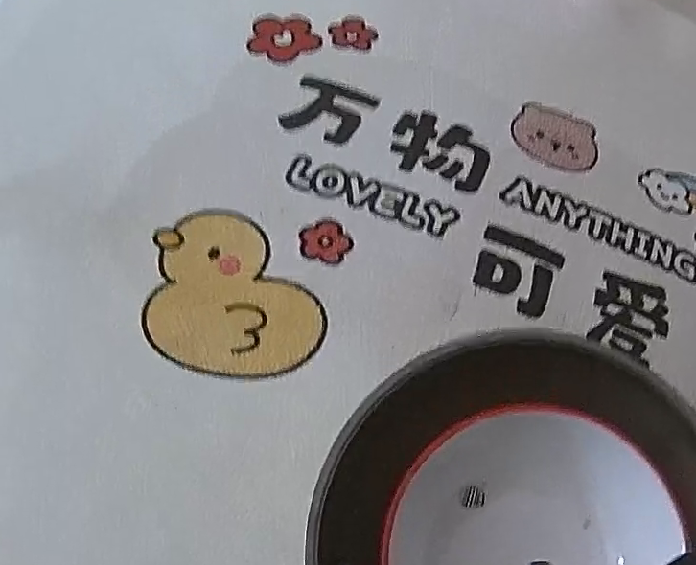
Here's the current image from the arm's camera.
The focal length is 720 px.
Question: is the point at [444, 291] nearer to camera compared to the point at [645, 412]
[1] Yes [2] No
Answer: [2] No

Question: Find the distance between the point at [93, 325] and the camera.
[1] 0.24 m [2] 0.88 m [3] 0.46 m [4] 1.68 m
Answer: [1] 0.24 m

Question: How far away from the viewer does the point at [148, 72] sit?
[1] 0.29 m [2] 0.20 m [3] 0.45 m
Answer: [1] 0.29 m

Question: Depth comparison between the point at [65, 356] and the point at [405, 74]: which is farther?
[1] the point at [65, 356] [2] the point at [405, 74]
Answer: [2] the point at [405, 74]

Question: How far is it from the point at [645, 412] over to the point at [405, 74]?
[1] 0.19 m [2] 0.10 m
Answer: [1] 0.19 m

